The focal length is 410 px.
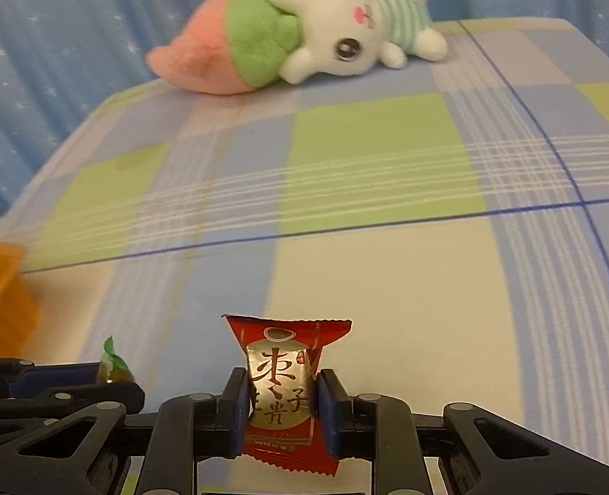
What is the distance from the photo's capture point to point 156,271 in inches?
12.36

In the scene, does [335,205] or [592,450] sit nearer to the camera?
[592,450]

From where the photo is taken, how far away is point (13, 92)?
728mm

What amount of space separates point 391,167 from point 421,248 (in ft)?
0.288

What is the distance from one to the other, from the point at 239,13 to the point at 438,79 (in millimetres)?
225

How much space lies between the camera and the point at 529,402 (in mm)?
175

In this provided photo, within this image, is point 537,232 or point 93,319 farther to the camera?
point 93,319

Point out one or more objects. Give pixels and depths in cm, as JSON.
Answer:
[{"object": "red snack packet", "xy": [284, 389], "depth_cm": 13.1}]

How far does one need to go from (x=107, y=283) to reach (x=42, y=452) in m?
0.281

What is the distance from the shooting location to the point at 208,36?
409 mm

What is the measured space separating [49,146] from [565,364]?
1047mm

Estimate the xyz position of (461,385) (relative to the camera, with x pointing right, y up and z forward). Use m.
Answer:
(0.080, -0.068, 0.193)

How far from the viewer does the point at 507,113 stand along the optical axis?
332 mm

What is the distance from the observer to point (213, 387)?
9.08 inches

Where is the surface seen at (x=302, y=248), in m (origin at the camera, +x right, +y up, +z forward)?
(-0.001, -0.001, 0.286)

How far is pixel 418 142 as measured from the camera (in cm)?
33.4

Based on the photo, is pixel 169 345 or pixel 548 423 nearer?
pixel 548 423

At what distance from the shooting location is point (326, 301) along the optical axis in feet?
0.827
